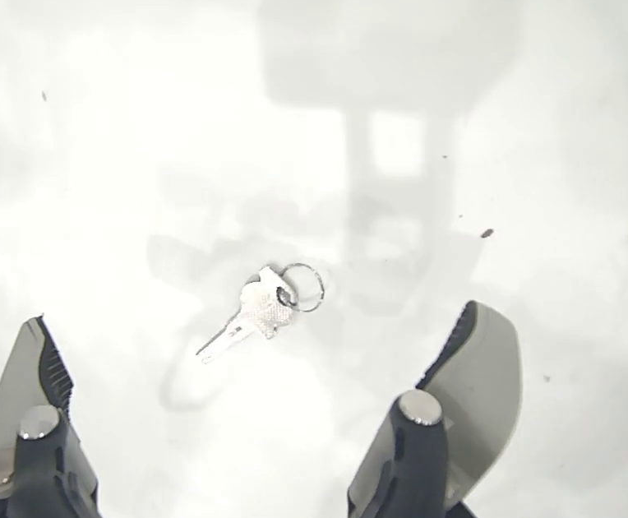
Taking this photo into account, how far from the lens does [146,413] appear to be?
205mm

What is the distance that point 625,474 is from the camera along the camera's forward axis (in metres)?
0.166

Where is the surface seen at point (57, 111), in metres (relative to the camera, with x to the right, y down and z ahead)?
(-0.105, -0.062, 0.150)

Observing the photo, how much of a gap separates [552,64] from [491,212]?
44mm

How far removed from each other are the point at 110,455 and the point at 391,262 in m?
0.220

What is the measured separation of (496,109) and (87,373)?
0.227 m

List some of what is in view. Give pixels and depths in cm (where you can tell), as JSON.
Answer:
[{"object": "small ring", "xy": [308, 286]}, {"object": "key", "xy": [256, 312], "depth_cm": 16.9}]

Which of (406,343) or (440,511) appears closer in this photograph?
(440,511)

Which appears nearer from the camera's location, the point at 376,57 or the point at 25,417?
the point at 25,417

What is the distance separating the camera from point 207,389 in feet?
0.622

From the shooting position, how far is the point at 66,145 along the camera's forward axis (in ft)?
0.507

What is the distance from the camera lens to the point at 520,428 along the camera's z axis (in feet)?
0.547

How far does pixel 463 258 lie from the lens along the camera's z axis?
147 millimetres

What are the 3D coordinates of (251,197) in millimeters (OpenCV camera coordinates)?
(-25, -23, 151)

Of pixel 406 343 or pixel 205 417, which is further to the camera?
pixel 205 417

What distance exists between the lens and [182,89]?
0.141 m

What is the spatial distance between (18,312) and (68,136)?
0.113m

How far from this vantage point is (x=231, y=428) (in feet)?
0.647
